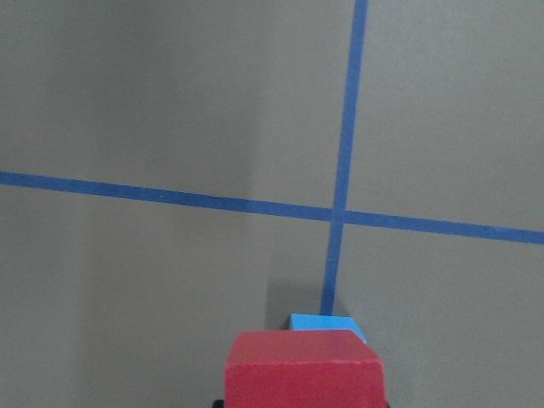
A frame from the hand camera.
**depth from camera for the surface at <78, 84>
Answer in cm. A rough figure will do.**
30

**what is distance of the surface at <224, 203> to the camera
Answer in cm. A rough figure will do.**
30

**Depth of the surface at <322, 186> from the viewer? Answer in cm. A rough figure will do.**
30

**Which of the surface at <176, 234> and the surface at <240, 336> is at the greater distance from the camera?**
surface at <176, 234>

**Using depth, how far is the surface at <206, 321> from the surface at <463, 354>? Answer in cm. A rough figure will do.**
20

**Would the surface at <206, 321> be more than 20 cm from the camera in this shot? (Y/N)**
Y.

**Q: distance between the surface at <240, 336> and the surface at <78, 84>? Answer in cm. A rough figure will do.**
24

